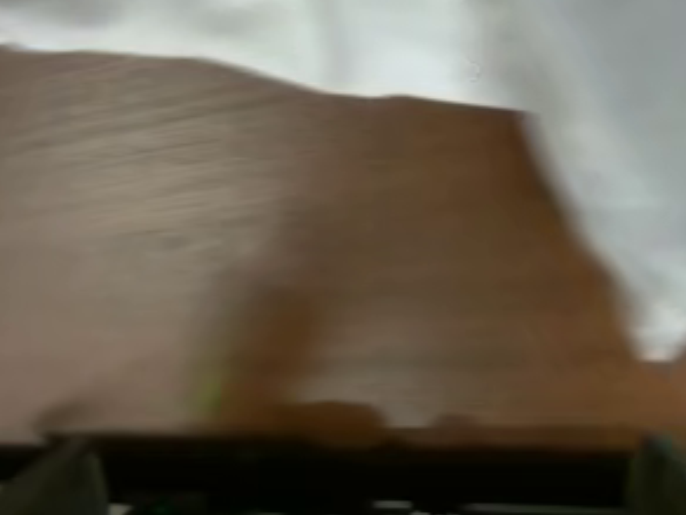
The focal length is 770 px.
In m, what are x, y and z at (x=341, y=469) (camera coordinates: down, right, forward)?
(0.095, 0.000, 0.352)

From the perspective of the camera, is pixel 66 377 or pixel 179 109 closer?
pixel 179 109

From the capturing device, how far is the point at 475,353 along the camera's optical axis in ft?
0.910

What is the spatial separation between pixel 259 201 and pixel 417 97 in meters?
0.069

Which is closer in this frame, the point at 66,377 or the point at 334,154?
the point at 334,154

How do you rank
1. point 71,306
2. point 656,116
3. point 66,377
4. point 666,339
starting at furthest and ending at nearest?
1. point 66,377
2. point 71,306
3. point 666,339
4. point 656,116

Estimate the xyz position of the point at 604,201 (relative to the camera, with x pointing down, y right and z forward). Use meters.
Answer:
(-0.016, 0.075, 0.214)

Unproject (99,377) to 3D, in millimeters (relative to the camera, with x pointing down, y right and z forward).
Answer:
(53, -109, 352)

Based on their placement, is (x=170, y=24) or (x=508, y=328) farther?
(x=508, y=328)

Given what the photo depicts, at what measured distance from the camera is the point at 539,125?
0.203 metres

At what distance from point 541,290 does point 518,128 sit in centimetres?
6.4

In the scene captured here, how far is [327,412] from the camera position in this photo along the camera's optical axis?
329mm

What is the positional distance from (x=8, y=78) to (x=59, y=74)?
0.062 ft

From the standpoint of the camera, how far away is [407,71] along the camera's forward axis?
200mm

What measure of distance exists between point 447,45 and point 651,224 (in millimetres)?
80

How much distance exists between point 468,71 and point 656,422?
0.531 feet

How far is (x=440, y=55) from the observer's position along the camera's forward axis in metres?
0.194

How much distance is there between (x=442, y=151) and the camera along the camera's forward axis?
8.55 inches

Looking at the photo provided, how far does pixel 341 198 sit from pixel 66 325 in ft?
0.505

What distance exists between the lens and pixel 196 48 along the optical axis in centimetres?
21.2

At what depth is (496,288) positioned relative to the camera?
251mm

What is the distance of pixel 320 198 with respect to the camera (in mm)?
242

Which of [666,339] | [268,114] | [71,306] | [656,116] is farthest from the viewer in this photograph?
[71,306]
